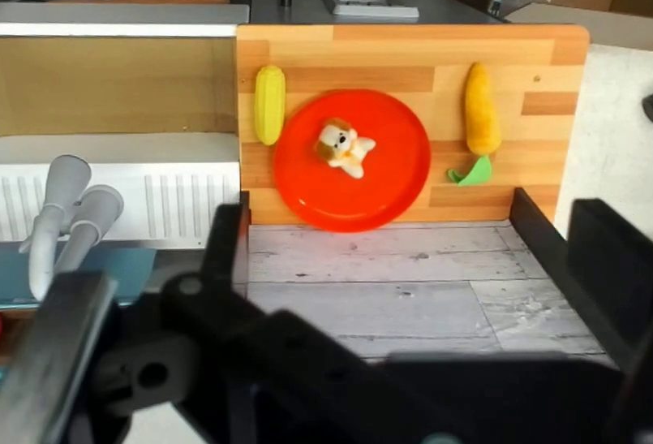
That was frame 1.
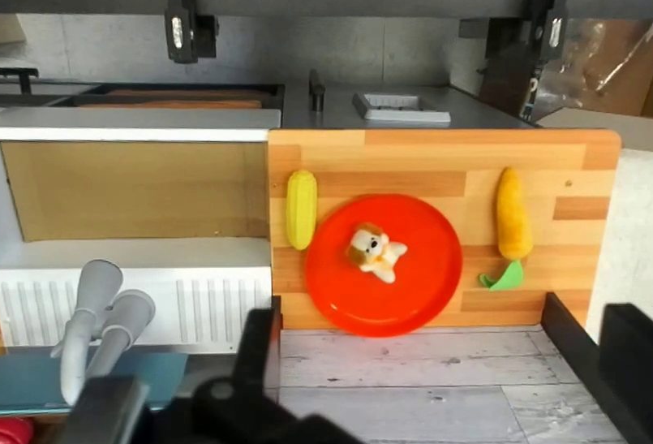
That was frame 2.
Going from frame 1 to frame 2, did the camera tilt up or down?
Up

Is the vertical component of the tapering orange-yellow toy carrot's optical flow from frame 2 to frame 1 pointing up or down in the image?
Up

